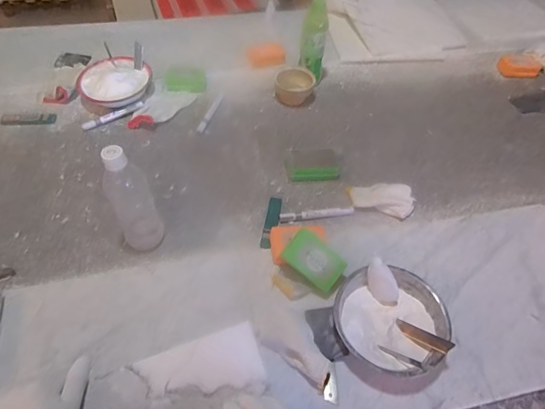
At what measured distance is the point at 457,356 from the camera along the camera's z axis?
571mm

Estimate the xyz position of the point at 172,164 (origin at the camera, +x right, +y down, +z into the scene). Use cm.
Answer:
(-20.9, -8.4, 80.1)

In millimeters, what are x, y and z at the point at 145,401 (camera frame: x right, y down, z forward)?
(-161, 248, 482)

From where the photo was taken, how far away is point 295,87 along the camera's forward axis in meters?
0.904

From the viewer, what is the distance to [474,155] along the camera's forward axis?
0.846 metres

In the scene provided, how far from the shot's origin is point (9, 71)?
3.066ft

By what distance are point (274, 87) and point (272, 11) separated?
335 mm

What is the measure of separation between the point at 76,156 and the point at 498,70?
3.570ft

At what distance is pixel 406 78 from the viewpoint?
3.323ft

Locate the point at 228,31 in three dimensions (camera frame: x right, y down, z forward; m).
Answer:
(-0.127, -0.505, 1.117)

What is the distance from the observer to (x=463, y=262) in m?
0.670

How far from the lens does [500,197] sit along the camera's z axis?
77.4 cm

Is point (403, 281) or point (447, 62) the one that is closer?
point (403, 281)

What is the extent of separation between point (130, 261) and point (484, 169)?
0.739m

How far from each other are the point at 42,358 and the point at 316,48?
31.59 inches

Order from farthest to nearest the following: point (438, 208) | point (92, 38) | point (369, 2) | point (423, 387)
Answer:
point (369, 2) → point (92, 38) → point (438, 208) → point (423, 387)

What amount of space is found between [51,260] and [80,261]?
0.159 feet

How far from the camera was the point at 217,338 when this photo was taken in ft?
1.680

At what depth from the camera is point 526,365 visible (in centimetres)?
56.8

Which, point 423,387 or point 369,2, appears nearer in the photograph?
point 423,387

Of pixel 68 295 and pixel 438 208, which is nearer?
pixel 68 295

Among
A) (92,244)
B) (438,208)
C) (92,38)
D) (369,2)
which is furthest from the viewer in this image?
(369,2)

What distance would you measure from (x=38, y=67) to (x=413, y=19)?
1.025m
